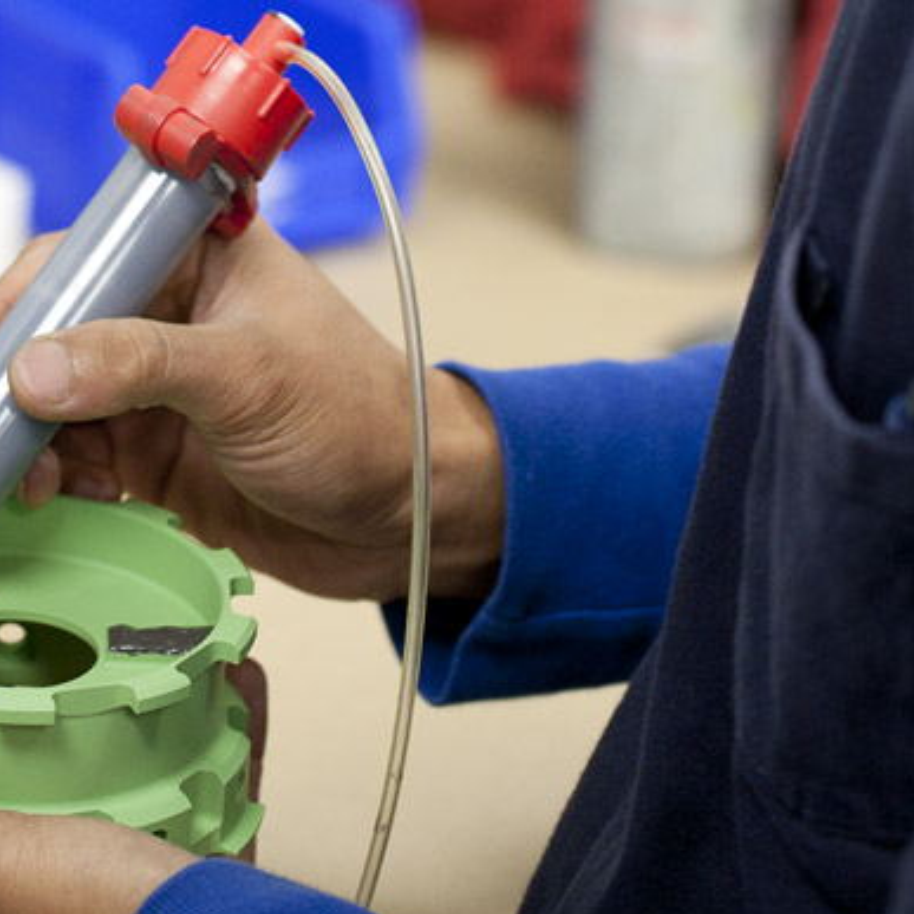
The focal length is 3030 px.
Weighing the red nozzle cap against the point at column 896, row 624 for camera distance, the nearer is the point at column 896, row 624.
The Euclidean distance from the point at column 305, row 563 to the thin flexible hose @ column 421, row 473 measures 11.2 centimeters.
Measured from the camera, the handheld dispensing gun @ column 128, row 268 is 80.3 centimeters away.
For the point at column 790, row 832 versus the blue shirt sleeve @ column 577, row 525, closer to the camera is the point at column 790, row 832.
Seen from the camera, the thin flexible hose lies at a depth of 82.8 centimeters.
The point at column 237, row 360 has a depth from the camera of 83.4 centimeters.
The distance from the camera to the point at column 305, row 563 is 93.2 centimeters.
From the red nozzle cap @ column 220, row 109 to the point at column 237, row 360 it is 7.6 centimeters.
